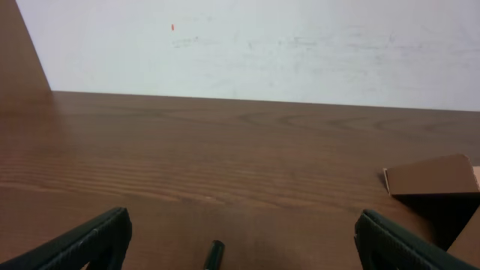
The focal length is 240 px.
Determine how far the end effector tips are from the cardboard located at [440, 177]. Approx. 270 millimeters.
